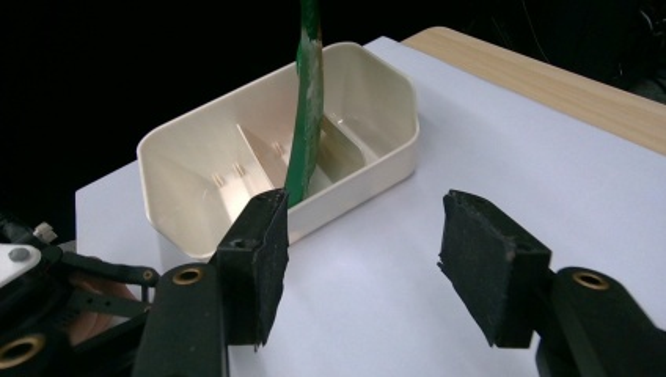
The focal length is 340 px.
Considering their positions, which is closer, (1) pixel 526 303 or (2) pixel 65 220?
(1) pixel 526 303

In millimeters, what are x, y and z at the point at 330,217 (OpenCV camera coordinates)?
(-1, 25, 310)

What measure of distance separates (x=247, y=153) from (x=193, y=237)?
124 millimetres

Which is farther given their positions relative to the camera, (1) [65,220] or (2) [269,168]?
(1) [65,220]

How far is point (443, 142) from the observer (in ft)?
1.17

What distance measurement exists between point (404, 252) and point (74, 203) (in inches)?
46.77

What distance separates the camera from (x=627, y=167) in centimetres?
28.8

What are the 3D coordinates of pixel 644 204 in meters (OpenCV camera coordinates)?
(0.243, 0.012, 0.262)

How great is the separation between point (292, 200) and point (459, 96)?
0.25 m

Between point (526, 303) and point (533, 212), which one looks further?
point (533, 212)

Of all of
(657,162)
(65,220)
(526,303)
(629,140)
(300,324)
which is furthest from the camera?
(65,220)

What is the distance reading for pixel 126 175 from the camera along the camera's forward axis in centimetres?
45.2

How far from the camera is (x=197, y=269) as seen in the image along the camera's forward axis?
7.0 centimetres

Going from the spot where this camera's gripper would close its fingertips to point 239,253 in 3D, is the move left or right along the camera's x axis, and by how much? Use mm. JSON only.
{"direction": "left", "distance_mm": 28}

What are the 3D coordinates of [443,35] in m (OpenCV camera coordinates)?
(0.183, -0.252, 0.554)

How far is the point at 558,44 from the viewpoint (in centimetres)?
121.3

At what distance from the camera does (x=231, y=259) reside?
2.73 inches

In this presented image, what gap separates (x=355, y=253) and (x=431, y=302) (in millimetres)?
73

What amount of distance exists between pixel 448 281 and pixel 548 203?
0.11 meters

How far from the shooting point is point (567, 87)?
0.41 metres

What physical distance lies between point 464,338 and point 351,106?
0.901 ft

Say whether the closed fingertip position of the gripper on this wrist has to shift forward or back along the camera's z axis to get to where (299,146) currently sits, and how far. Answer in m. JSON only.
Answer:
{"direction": "forward", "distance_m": 0.133}

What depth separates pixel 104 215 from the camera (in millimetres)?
405

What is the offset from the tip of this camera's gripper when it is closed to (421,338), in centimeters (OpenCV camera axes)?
(5.2, 9.3, 11.9)

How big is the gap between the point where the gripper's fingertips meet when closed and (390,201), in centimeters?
21.2

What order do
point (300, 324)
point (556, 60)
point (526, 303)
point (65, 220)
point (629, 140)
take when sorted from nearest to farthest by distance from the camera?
point (526, 303) → point (300, 324) → point (629, 140) → point (65, 220) → point (556, 60)

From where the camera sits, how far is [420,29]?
130.4cm
